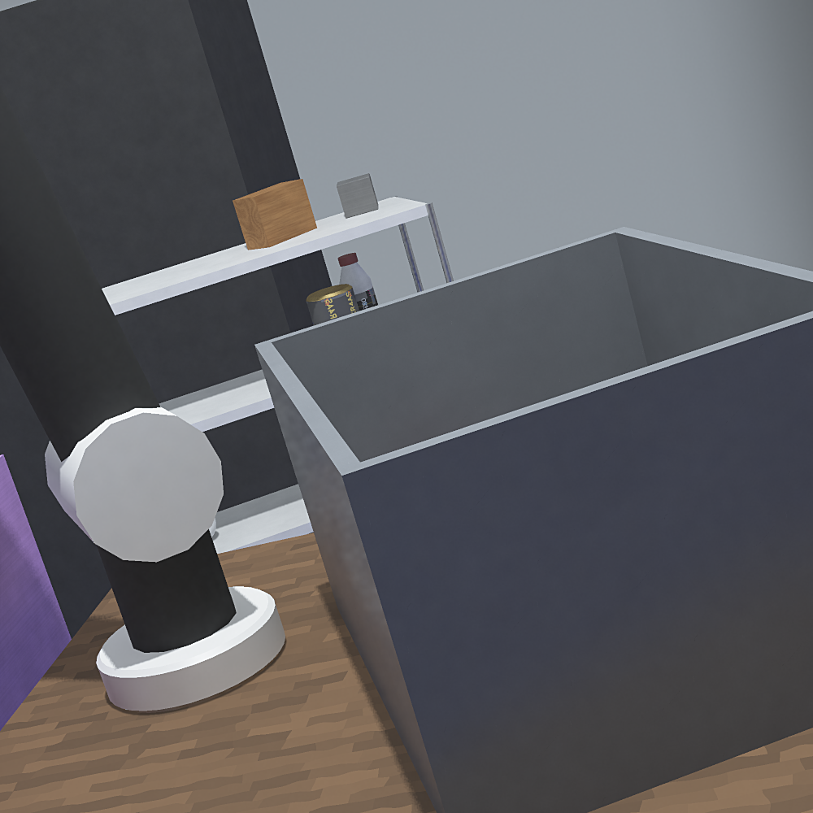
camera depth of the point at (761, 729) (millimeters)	790
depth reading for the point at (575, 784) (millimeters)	773
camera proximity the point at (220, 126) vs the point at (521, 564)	point at (521, 564)
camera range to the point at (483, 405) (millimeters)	1131
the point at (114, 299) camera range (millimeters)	2123
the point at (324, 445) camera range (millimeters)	773
